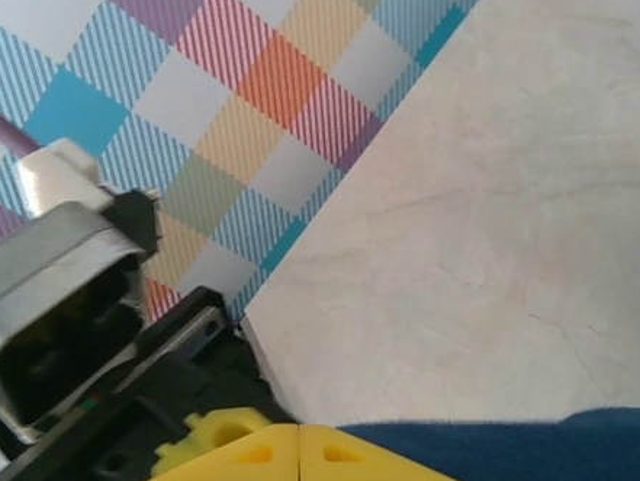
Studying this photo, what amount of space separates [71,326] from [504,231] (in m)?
0.423

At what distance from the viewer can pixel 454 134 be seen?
1.969 feet

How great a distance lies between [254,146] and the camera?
0.719 meters

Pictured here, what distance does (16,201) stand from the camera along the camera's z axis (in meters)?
0.627

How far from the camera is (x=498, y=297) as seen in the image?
466mm

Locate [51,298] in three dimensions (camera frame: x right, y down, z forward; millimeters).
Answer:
(-57, 12, 118)

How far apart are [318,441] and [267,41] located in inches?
25.56

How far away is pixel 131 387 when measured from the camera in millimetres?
169

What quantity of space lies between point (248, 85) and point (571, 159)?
37.8 centimetres

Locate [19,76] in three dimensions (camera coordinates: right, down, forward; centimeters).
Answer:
(-31.9, -17.4, 58.4)

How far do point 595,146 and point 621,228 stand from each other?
0.275ft

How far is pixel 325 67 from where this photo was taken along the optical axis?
71.4 cm

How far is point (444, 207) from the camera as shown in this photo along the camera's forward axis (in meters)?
0.560

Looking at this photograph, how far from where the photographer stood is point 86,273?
4.83 inches

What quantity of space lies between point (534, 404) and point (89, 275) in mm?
357

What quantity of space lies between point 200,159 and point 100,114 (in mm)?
128

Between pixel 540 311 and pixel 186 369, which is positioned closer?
pixel 186 369

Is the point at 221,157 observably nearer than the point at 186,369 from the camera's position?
No

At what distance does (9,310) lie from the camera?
11.4 cm

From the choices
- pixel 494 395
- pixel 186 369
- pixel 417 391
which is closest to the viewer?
pixel 186 369

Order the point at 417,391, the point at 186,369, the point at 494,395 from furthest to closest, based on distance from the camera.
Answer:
the point at 417,391 → the point at 494,395 → the point at 186,369

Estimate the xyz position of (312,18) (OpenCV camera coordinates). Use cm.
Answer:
(-0.9, -26.6, 68.2)

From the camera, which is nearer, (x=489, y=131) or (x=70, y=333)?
(x=70, y=333)
